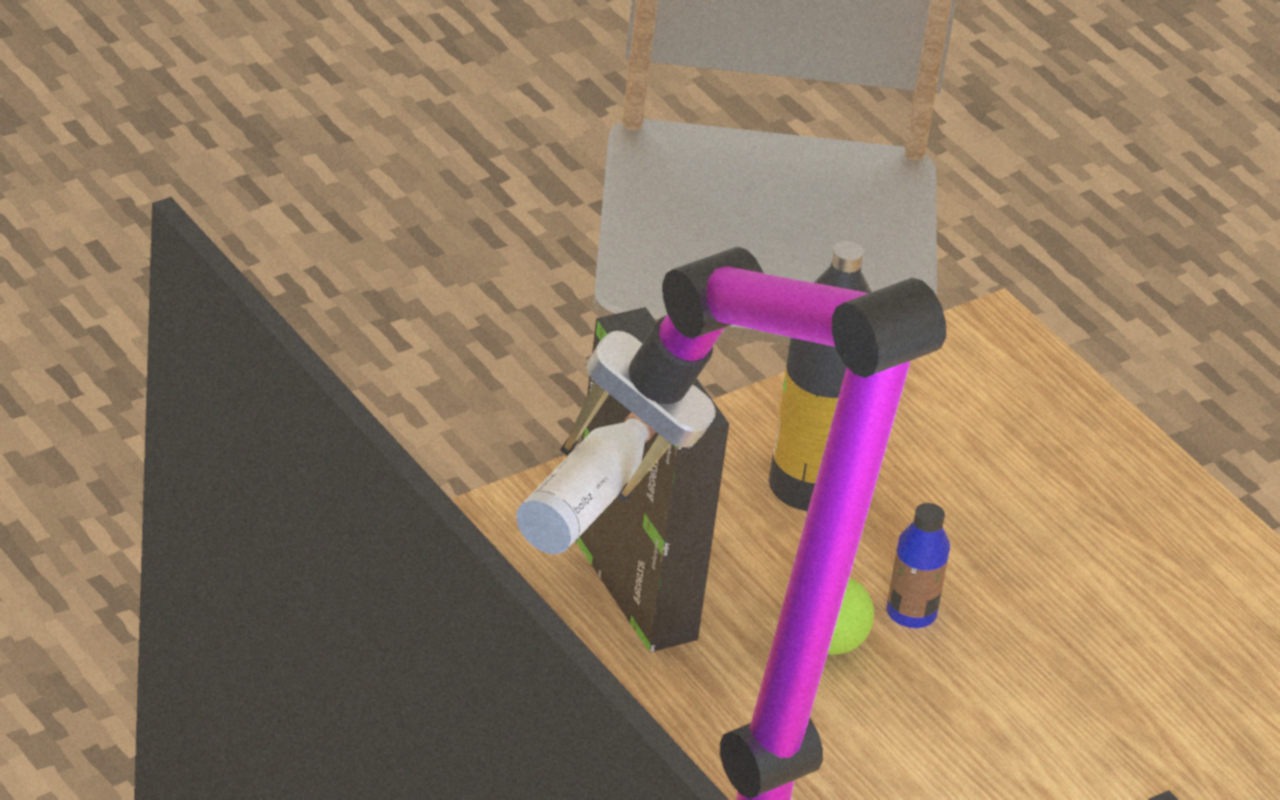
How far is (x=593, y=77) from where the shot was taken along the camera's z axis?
21.745 ft

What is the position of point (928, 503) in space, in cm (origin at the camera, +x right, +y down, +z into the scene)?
(28.7, 10.3, 429.0)

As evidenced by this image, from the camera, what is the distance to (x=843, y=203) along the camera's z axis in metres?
5.683

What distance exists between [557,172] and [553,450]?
633 mm

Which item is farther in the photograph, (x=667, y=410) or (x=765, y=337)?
(x=765, y=337)

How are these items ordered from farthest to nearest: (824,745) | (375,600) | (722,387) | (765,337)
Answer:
(722,387), (765,337), (824,745), (375,600)

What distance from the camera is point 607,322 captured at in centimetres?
421.4

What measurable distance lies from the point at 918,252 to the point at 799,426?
4.112 feet

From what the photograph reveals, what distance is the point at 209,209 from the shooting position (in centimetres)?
628.7

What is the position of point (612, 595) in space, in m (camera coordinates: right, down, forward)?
(-0.028, 0.196, 4.334)

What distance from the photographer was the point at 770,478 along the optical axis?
4.484m

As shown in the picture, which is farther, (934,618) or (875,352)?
(934,618)

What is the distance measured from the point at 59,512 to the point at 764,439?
151.7cm

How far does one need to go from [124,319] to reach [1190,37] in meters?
1.845

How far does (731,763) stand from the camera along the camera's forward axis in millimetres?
3947

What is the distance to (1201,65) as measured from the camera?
6810 mm

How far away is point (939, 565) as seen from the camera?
429.6cm

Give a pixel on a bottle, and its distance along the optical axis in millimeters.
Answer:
[919, 569], 4294 millimeters
